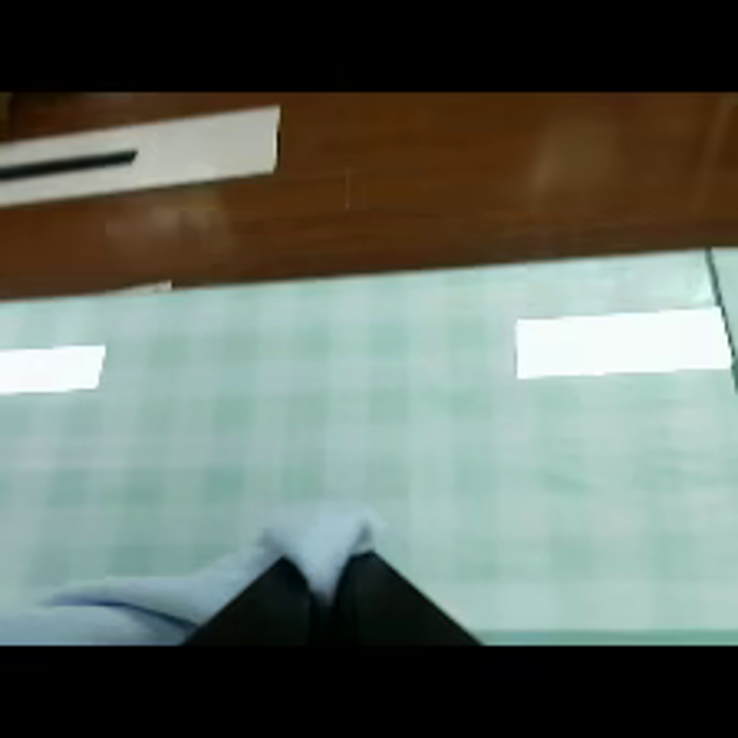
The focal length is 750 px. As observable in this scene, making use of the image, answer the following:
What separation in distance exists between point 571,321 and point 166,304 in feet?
1.412

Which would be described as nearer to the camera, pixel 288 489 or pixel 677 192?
pixel 288 489

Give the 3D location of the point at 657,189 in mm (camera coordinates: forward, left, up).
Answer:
(1379, -613, 402)

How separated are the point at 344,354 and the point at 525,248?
731 mm

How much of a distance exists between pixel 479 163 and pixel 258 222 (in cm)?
47.8

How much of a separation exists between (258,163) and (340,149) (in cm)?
26.1

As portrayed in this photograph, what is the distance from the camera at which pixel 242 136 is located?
6.018 feet

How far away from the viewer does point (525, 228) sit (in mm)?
1389

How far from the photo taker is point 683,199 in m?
1.356

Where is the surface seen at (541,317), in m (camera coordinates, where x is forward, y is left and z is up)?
(0.757, -0.222, 0.092)

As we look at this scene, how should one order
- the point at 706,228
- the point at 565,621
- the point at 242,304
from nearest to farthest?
the point at 565,621
the point at 242,304
the point at 706,228

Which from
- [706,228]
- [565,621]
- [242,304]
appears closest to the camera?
[565,621]

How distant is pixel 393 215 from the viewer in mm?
1470

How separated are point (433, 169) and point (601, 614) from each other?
110.6 centimetres

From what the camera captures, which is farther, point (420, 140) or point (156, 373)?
point (420, 140)

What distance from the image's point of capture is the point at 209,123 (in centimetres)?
189.7

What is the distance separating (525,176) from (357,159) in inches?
13.54

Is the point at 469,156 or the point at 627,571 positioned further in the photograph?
the point at 469,156

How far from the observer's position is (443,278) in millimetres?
800

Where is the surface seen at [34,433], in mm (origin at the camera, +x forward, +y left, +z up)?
(777, 294, -24)

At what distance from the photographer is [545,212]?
1.400m

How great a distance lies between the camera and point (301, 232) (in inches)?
59.77

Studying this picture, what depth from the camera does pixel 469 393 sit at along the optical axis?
72.6 centimetres
